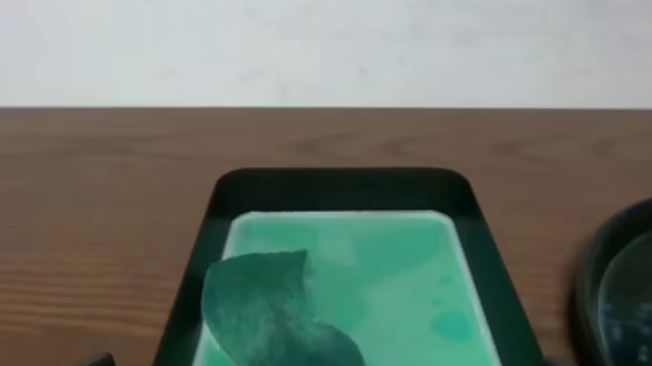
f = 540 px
The distance separating the surface at (281, 143) and the surface at (163, 96) is roughly 16.4 cm.
The photo places the surface at (281, 143) at a depth of 53.2 cm.
From the lens, the surface at (97, 135) is about 55.5 cm away.
The distance from the camera to the surface at (588, 69) is 57.6 cm.
The segment joining the surface at (230, 89) and the surface at (13, 128) has a length of 23.6 cm.
Taking depth into account, the surface at (97, 135) and the surface at (588, 69) are 52.7 cm apart.
